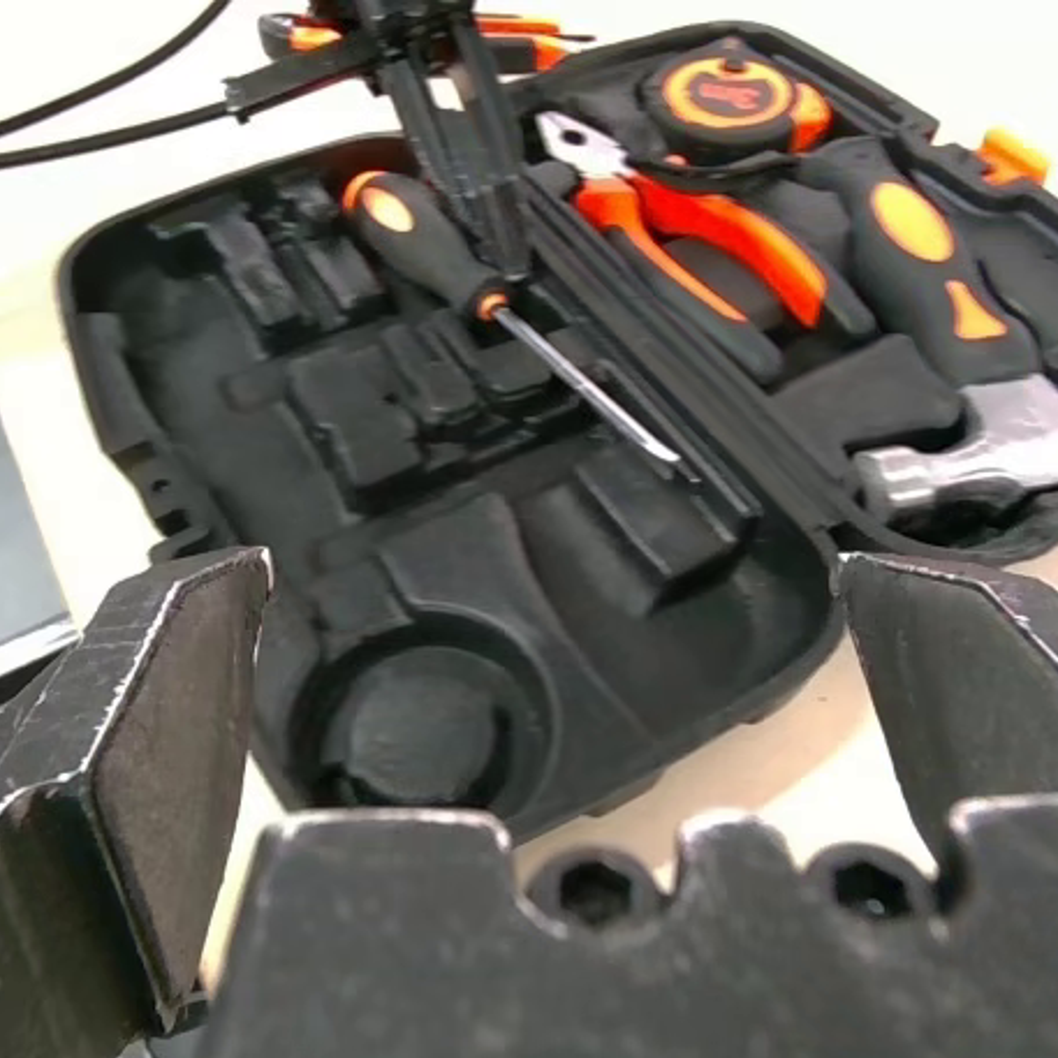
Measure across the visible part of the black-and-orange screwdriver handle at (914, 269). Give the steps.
True size ≈ 3.4 cm
Endpoints: (871, 301), (960, 237)
Size in pixels = √((960 − 871)² + (301 − 237)²) = 110 px
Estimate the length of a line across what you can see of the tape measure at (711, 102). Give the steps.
True size ≈ 6.1 cm
Endpoints: (649, 112), (812, 88)
Size in pixels = √((812 − 649)² + (112 − 88)²) = 165 px
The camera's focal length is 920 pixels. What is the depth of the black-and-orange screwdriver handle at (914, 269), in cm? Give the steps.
Depth = focal length × true size ÷ size in pixels = 920 × 3.4 ÷ 110 = 28.4 cm
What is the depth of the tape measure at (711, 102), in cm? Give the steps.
Depth = focal length × true size ÷ size in pixels = 920 × 6.1 ÷ 165 = 34.0 cm
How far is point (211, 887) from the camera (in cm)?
7.6
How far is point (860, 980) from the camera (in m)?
0.046
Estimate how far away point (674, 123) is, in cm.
31.9
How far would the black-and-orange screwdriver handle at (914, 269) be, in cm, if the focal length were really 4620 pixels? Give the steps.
Depth = focal length × true size ÷ size in pixels = 4620 × 3.4 ÷ 110 = 142.8 cm
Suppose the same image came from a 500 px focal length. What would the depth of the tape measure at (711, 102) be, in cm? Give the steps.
Depth = focal length × true size ÷ size in pixels = 500 × 6.1 ÷ 165 = 18.5 cm
